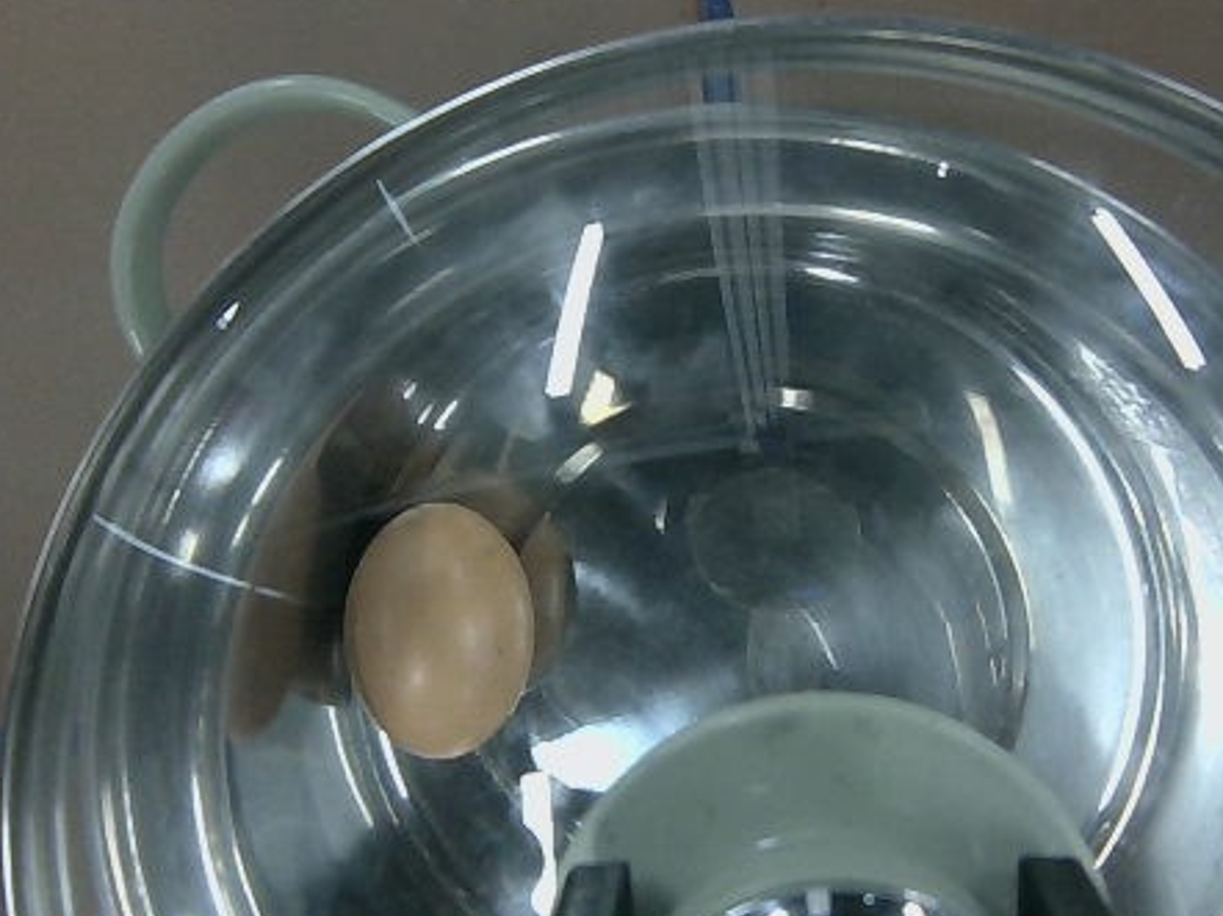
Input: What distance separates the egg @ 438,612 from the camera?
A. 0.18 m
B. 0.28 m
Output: B.
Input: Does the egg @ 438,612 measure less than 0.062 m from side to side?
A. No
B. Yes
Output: B.
